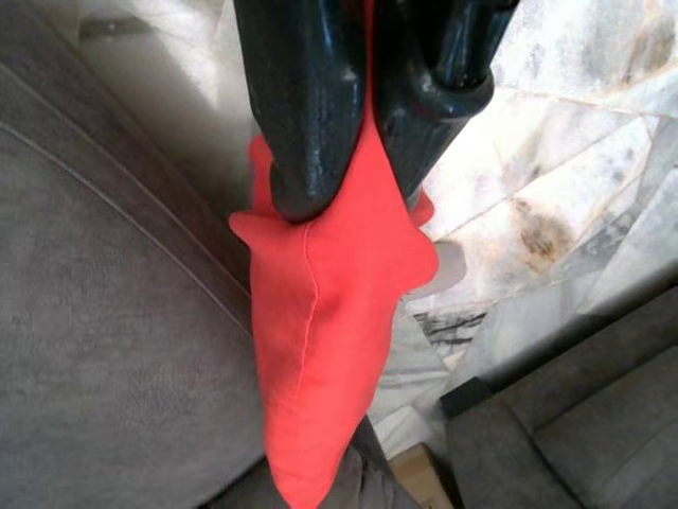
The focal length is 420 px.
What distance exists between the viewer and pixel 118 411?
0.310 meters

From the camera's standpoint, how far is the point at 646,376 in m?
0.927

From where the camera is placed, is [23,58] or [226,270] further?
[226,270]

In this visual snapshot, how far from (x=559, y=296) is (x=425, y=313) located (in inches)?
15.32

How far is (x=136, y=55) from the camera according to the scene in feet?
1.854

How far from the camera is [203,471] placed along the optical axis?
373mm

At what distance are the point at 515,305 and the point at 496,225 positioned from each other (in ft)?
0.884

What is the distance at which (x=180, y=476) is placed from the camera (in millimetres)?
364

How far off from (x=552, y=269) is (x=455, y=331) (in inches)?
11.11

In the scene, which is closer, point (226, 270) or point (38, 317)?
point (38, 317)

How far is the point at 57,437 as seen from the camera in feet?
0.972

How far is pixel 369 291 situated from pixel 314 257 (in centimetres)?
1.6

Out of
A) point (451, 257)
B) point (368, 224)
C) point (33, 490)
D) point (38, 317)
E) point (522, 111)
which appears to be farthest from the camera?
point (451, 257)

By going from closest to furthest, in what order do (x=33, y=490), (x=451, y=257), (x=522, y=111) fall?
(x=33, y=490) < (x=522, y=111) < (x=451, y=257)

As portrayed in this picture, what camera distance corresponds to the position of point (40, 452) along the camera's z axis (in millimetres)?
296

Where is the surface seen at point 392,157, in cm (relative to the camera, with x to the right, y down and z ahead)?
(0.8, -1.4, 6.4)

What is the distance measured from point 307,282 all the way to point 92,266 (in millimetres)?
252

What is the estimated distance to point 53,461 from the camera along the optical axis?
30.4 cm

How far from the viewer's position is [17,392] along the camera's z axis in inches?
10.70

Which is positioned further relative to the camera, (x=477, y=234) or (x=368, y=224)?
(x=477, y=234)

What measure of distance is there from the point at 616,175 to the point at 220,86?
0.850m

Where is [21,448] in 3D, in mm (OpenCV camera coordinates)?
(-222, 134, 289)

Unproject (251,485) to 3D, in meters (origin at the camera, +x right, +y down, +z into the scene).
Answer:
(-0.085, 0.218, 0.394)
